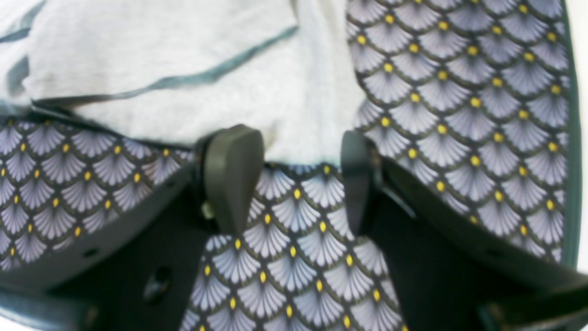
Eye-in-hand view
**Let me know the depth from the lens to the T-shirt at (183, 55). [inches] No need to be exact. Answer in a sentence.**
The camera sees the T-shirt at (183, 55) at a depth of 7 inches.

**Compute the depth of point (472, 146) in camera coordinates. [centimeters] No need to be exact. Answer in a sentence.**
The estimated depth of point (472, 146) from the camera is 18 centimeters.

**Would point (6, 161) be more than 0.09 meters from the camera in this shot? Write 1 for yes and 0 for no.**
1

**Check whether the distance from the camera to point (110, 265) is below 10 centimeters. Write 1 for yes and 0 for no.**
1

